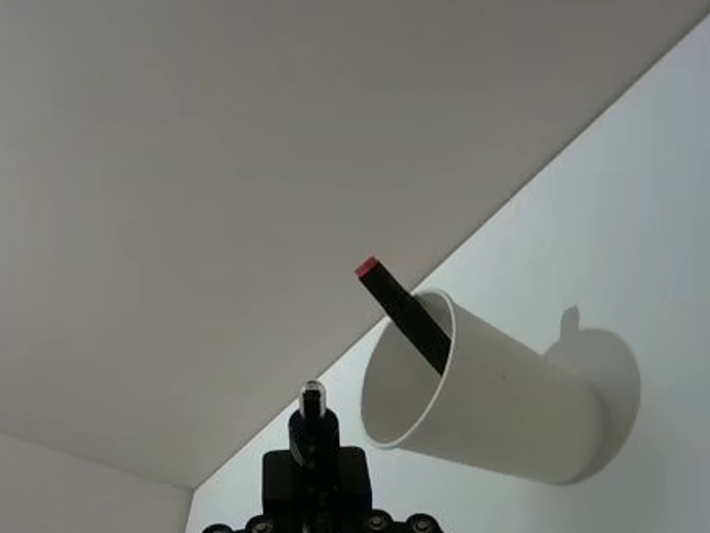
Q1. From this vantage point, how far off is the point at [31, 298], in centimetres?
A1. Its depth is about 65.2 cm.

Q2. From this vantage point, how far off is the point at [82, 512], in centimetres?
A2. Its depth is about 84.9 cm.

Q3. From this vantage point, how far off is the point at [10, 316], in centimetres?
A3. Its depth is about 67.3 cm.

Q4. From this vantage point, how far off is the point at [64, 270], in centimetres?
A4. Its depth is about 61.8 cm.

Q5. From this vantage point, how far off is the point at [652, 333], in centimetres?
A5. Its depth is about 35.8 cm.

